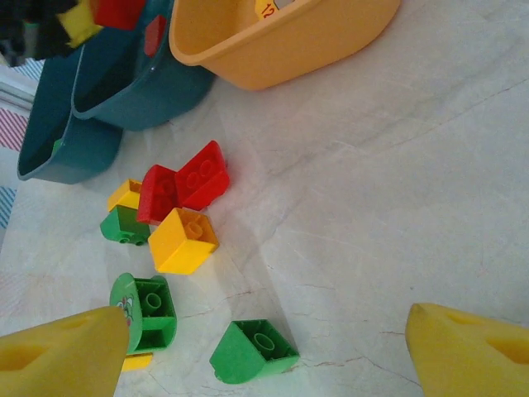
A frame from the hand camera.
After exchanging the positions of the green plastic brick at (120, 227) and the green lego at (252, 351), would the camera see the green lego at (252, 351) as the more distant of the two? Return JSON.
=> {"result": "yes"}
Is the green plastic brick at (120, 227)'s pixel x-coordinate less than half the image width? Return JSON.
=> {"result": "yes"}
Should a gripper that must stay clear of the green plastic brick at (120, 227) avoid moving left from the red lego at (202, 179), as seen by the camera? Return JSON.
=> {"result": "yes"}
